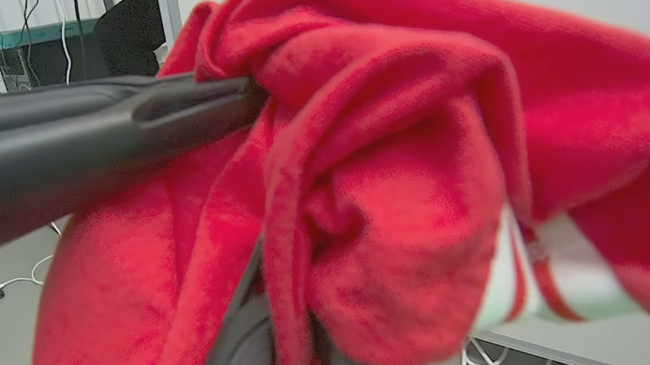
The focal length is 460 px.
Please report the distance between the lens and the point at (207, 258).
It's roughly 9.1 cm from the lens.
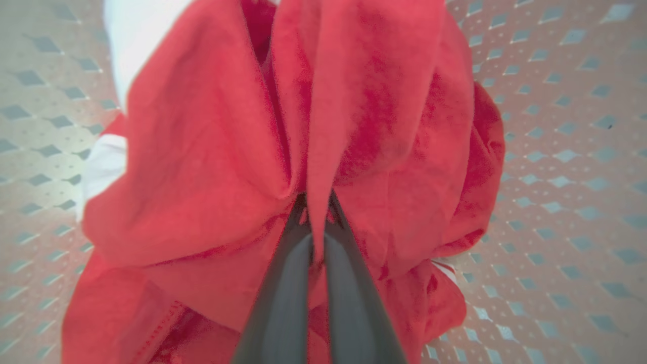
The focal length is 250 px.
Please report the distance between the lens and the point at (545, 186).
It's roughly 10.8 cm from the lens.
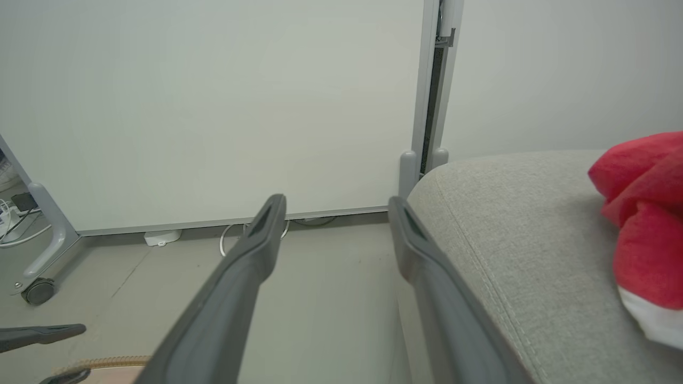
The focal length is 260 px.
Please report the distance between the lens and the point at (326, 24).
It's roughly 49.4 cm from the lens.
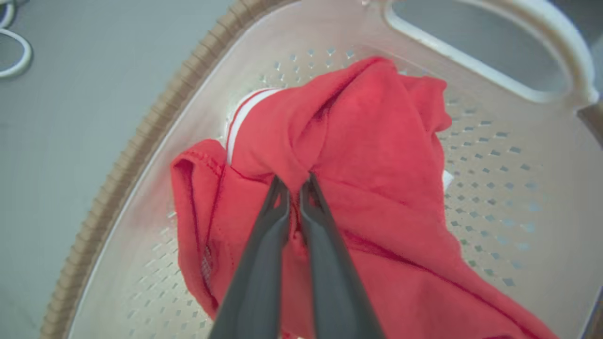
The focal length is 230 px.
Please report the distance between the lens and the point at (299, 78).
It's roughly 17.7 cm from the lens.
